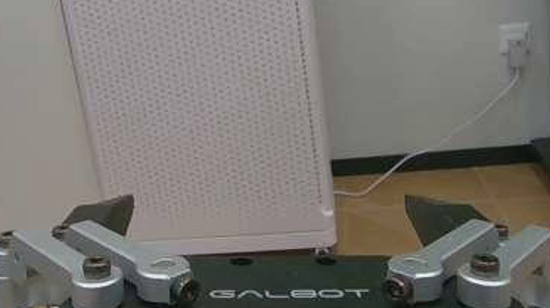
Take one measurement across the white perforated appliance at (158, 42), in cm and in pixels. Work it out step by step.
True span ≈ 54.2 cm
Edge pixels: (74, 56), (311, 17)
Span in the image = √((311 − 74)² + (56 − 17)²) = 240 px
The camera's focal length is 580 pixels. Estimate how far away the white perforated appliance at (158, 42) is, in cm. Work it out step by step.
Distance from the camera = focal length × true span ÷ span in the image = 580 × 54.2 ÷ 240 = 131.0 cm
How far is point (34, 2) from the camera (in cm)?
133.9
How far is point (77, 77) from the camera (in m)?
1.337
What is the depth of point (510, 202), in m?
1.532
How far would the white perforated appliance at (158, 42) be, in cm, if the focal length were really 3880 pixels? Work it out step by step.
Distance from the camera = focal length × true span ÷ span in the image = 3880 × 54.2 ÷ 240 = 876.2 cm
